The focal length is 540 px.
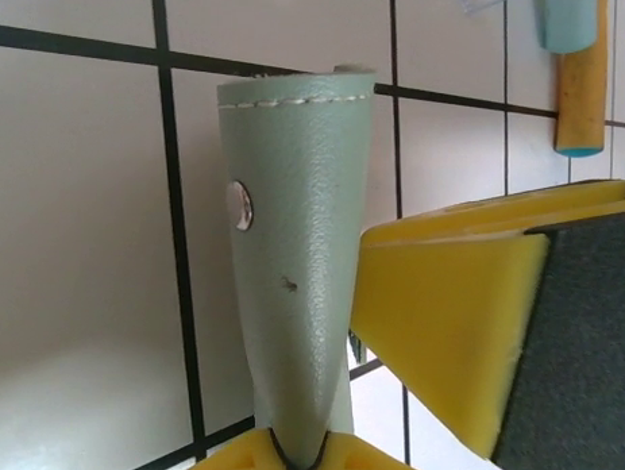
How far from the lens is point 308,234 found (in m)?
0.07

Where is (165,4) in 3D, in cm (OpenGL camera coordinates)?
(-3.5, 5.5, -13.0)

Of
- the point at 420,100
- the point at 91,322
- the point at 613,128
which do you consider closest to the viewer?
the point at 91,322

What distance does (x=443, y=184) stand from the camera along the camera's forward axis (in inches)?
9.12

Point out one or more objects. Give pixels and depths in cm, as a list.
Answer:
- card holder (290, 238): 6.7 cm

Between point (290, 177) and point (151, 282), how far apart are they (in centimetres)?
7.5

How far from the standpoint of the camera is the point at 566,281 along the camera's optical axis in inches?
2.97

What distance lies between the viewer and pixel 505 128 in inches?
10.88

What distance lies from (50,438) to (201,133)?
0.264 ft

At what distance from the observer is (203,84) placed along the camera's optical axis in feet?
0.45

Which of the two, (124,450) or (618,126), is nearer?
(124,450)

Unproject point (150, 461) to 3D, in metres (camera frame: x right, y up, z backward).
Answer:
(-0.040, -0.056, -0.128)

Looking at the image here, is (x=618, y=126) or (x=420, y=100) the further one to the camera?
(x=618, y=126)

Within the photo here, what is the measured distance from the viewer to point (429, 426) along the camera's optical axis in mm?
228

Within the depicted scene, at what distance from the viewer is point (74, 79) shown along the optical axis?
4.48 inches

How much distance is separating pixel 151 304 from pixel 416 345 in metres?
0.07

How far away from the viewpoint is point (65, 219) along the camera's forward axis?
11.3 centimetres

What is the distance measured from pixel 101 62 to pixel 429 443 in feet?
0.64
